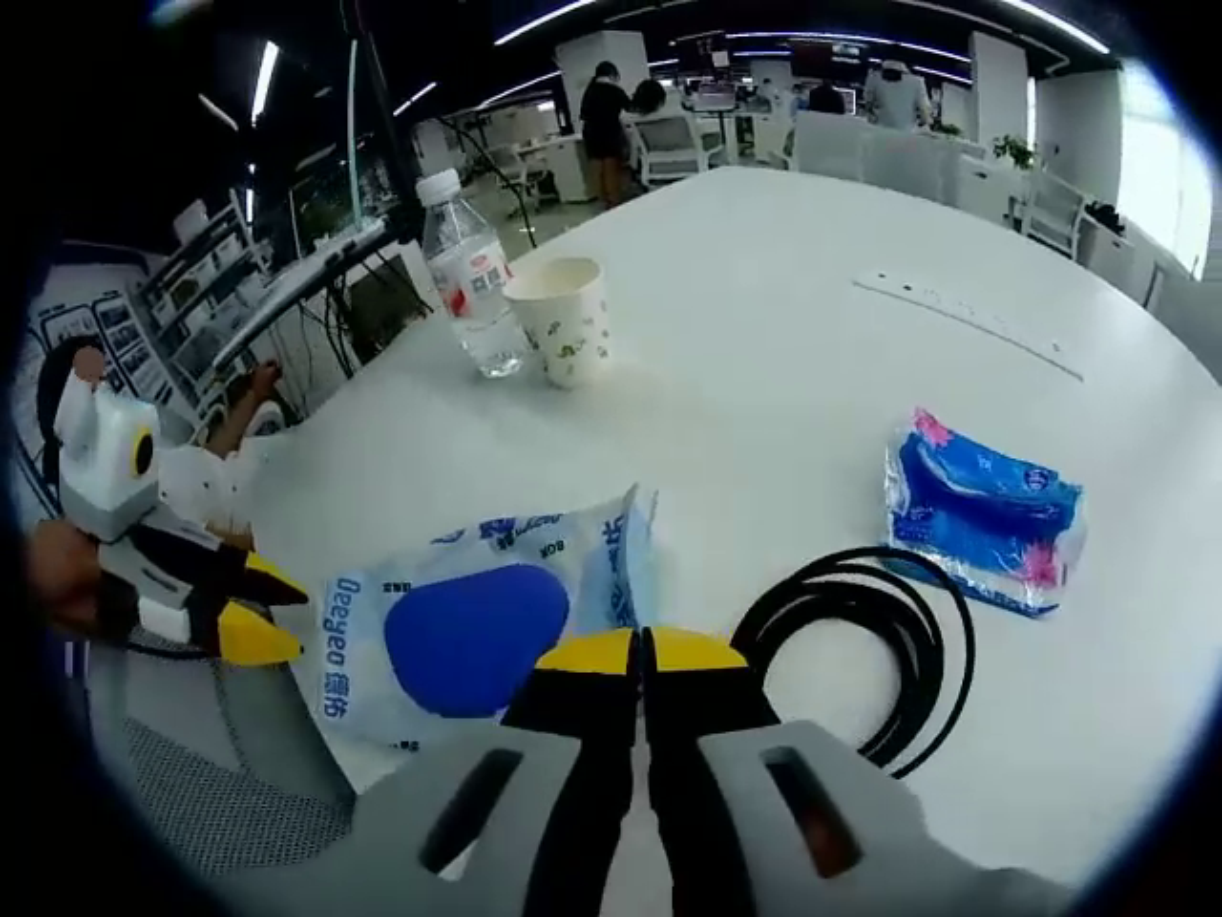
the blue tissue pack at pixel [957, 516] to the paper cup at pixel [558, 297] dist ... 10 inches
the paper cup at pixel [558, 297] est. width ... 2 inches
